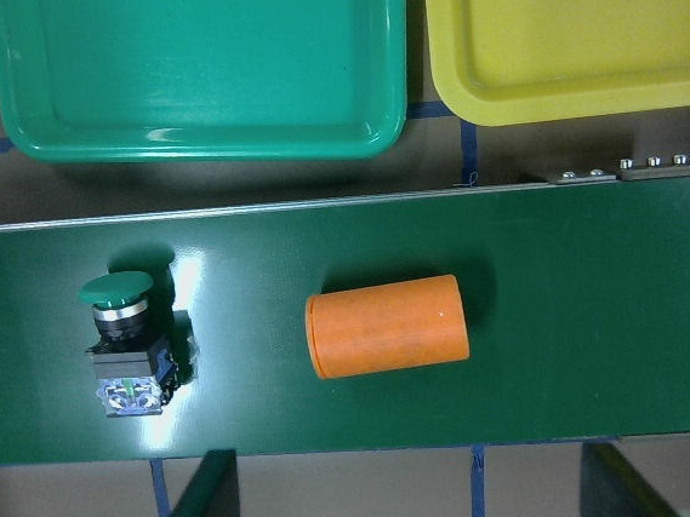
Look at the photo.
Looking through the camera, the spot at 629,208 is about 29 cm away.
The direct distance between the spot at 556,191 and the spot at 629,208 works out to 4 cm.
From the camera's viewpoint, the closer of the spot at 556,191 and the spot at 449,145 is the spot at 556,191.
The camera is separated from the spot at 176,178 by 38 cm.
